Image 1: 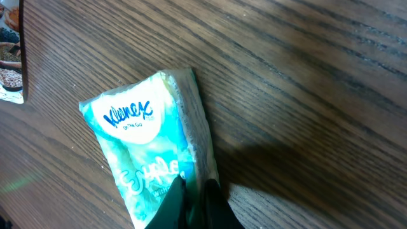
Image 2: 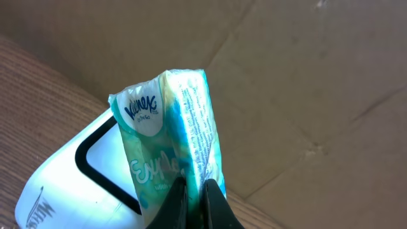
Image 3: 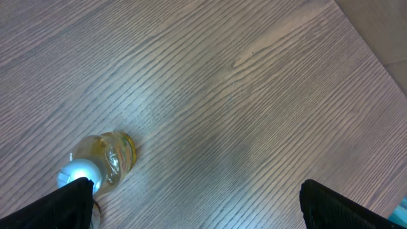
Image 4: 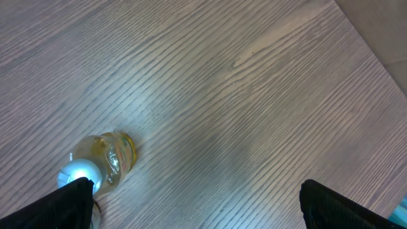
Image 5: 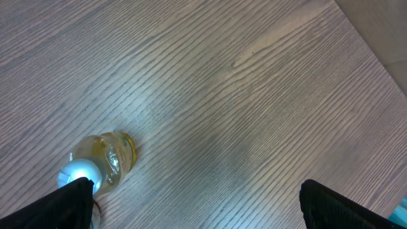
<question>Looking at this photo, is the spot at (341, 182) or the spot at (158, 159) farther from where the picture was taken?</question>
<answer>Comparing how far the spot at (341, 182) and the spot at (158, 159) are from the camera, the farther is the spot at (341, 182).</answer>
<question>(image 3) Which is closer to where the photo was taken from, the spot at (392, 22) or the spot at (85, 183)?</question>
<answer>Checking the spot at (392, 22) against the spot at (85, 183), the one with less depth is the spot at (85, 183).</answer>
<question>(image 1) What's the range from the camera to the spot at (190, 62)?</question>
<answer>The camera is separated from the spot at (190, 62) by 0.096 m.</answer>
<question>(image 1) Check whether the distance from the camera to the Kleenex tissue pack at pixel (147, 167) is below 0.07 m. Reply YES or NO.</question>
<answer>NO</answer>
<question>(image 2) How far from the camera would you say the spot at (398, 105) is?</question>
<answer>Measured from the camera, the spot at (398, 105) is 0.177 m away.</answer>
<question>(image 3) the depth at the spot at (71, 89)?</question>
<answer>Seen from the camera, the spot at (71, 89) lies at a depth of 0.309 m.</answer>
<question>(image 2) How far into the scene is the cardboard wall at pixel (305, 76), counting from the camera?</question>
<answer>The picture puts the cardboard wall at pixel (305, 76) at a depth of 0.188 m.</answer>
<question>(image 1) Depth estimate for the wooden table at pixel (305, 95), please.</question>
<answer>Measured from the camera, the wooden table at pixel (305, 95) is 0.078 m away.</answer>
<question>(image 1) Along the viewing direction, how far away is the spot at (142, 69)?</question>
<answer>The depth of the spot at (142, 69) is 0.110 m.</answer>
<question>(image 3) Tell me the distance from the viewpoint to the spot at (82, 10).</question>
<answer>The spot at (82, 10) is at a depth of 0.318 m.</answer>
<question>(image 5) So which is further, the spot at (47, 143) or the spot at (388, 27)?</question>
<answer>Checking the spot at (47, 143) against the spot at (388, 27), the farther from the camera turns out to be the spot at (388, 27).</answer>
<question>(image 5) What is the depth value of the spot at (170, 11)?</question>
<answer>The range from the camera to the spot at (170, 11) is 0.345 m.</answer>
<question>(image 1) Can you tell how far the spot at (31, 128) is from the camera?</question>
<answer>The z-distance from the camera to the spot at (31, 128) is 0.178 m.</answer>
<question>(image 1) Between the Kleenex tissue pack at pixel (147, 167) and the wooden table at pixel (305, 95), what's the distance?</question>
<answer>The Euclidean distance from the Kleenex tissue pack at pixel (147, 167) to the wooden table at pixel (305, 95) measures 0.074 m.</answer>
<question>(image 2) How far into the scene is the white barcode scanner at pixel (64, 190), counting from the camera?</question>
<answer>The white barcode scanner at pixel (64, 190) has a depth from the camera of 0.124 m.</answer>
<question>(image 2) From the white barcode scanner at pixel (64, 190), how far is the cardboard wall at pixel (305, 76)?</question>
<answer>The white barcode scanner at pixel (64, 190) and the cardboard wall at pixel (305, 76) are 0.207 m apart.</answer>
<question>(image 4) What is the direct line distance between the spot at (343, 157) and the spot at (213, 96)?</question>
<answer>The real-world distance between the spot at (343, 157) and the spot at (213, 96) is approximately 0.280 m.</answer>
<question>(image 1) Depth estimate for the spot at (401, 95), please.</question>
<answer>In camera coordinates, the spot at (401, 95) has a depth of 0.066 m.</answer>
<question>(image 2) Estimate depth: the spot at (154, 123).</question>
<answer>As far as I can tell, the spot at (154, 123) is 0.086 m from the camera.</answer>
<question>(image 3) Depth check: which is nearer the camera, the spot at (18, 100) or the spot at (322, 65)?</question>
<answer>Weighing the spot at (18, 100) against the spot at (322, 65) for camera distance, the nearer is the spot at (18, 100).</answer>
